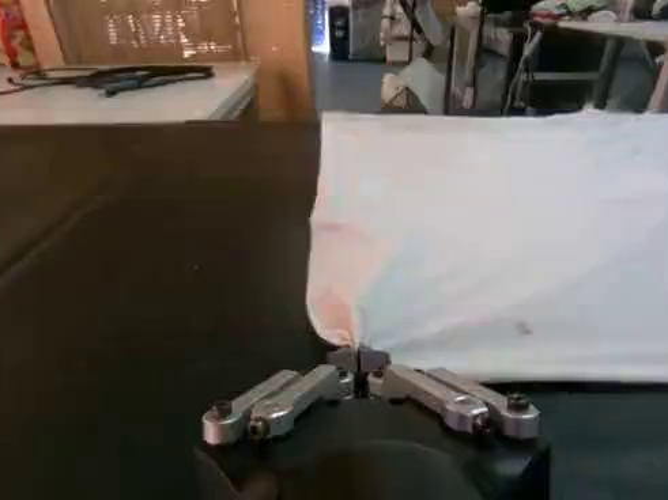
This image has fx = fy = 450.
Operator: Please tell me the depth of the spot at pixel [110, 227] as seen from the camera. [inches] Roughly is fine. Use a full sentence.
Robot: In camera coordinates, the spot at pixel [110, 227] has a depth of 14 in.
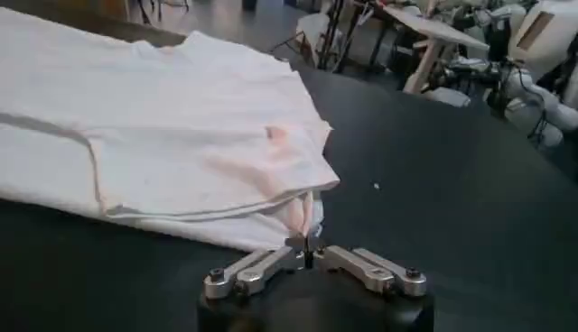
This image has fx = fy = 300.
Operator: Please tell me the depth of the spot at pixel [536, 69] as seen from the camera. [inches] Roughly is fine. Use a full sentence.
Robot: In camera coordinates, the spot at pixel [536, 69] has a depth of 55 in.
